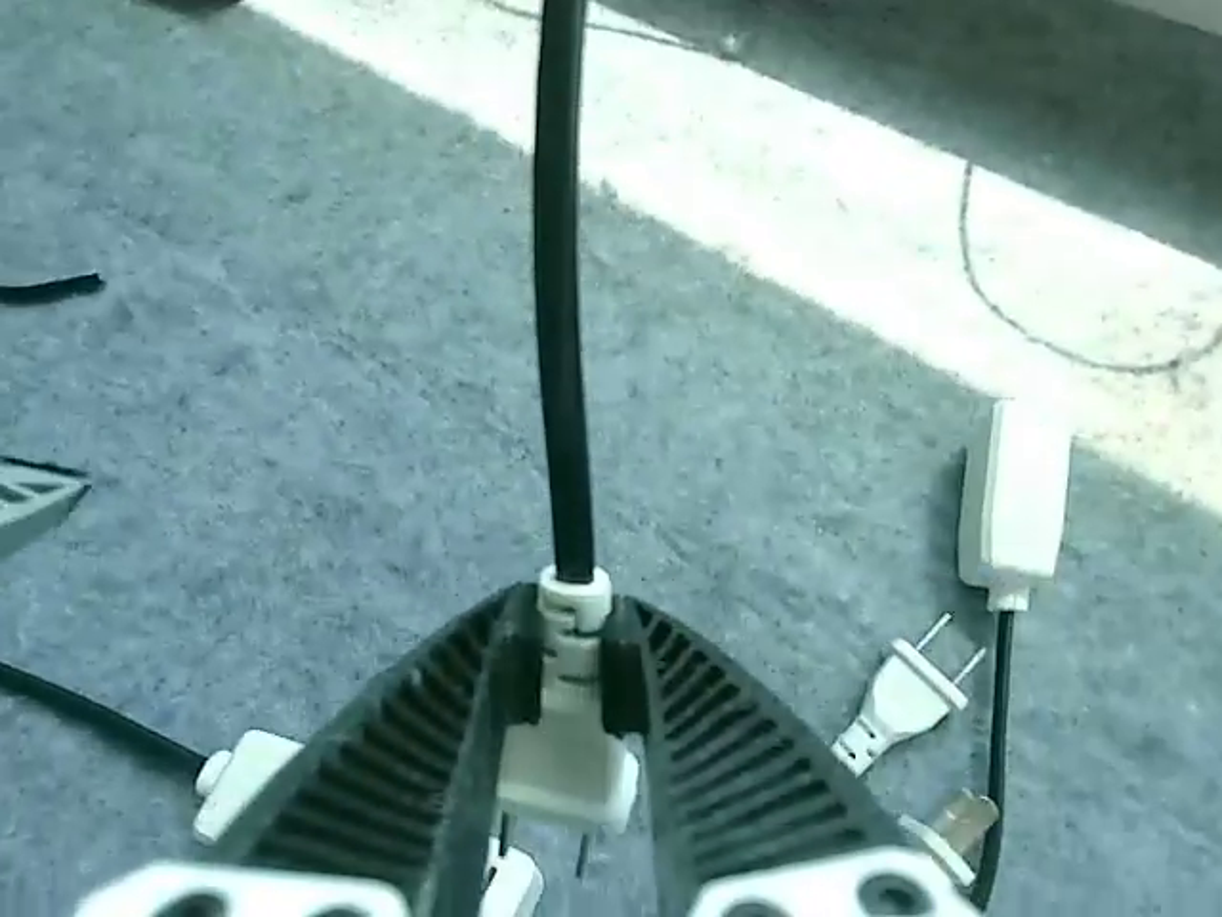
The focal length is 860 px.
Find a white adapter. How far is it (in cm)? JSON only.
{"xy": [1012, 491], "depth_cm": 22.9}
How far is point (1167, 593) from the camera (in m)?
0.25
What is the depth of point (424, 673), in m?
0.11
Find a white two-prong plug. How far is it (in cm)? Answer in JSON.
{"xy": [560, 765], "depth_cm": 12.7}
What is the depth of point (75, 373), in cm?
27.6
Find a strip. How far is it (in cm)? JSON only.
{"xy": [231, 776], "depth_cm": 20.6}
